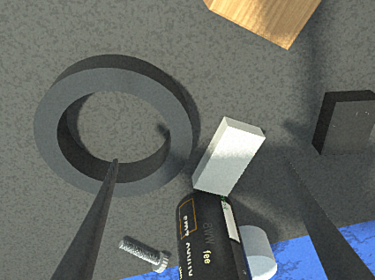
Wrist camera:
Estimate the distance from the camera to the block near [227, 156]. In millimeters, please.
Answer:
The depth is 225 mm.
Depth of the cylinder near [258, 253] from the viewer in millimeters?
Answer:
About 272 mm from the camera.
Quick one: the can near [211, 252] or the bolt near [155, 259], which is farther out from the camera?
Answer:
the bolt
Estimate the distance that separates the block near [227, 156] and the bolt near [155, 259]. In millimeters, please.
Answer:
145 mm
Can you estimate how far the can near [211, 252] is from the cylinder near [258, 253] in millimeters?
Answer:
Roughly 80 mm in a straight line.
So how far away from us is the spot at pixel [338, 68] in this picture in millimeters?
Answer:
207 mm.
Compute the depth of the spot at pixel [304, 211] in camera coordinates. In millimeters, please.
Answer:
Somewhere near 134 mm.
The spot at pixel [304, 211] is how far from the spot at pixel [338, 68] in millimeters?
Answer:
About 121 mm apart.
